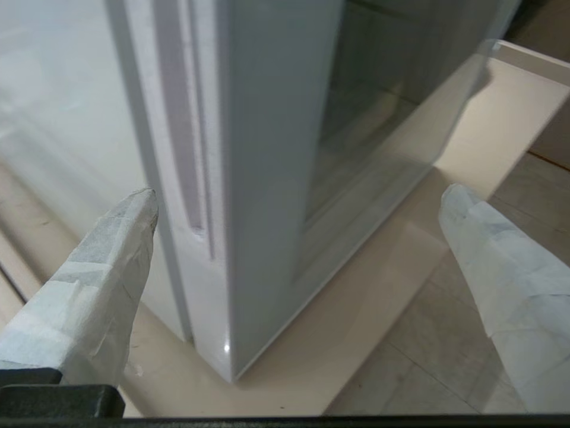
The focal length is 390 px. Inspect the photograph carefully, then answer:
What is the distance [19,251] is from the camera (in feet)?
1.234

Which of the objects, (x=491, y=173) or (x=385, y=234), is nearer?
(x=385, y=234)

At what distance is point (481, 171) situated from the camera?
53.4 centimetres

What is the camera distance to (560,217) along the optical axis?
5.389 feet

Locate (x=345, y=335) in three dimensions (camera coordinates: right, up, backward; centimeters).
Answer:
(5.4, -10.9, -35.0)

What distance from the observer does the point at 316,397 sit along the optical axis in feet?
1.017

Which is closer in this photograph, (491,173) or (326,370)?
(326,370)

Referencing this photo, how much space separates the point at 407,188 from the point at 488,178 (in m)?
0.146

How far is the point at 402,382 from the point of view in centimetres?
123.8

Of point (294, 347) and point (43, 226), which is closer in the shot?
point (294, 347)

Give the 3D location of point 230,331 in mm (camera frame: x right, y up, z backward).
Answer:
(-34, -74, -241)

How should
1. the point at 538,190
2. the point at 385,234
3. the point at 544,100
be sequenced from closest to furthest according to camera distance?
the point at 385,234 < the point at 544,100 < the point at 538,190

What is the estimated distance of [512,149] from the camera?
1.889 feet

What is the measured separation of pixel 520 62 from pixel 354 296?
60.4 centimetres

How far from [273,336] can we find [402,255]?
0.176 meters

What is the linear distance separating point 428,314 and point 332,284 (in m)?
1.165

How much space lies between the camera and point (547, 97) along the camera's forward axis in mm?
692

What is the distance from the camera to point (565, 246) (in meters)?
1.570

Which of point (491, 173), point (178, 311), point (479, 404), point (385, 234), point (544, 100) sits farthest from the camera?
point (479, 404)

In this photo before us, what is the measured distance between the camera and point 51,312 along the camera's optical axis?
0.088 m

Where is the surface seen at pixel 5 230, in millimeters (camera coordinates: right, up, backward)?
(-294, -18, -392)

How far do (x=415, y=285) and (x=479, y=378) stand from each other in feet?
3.724
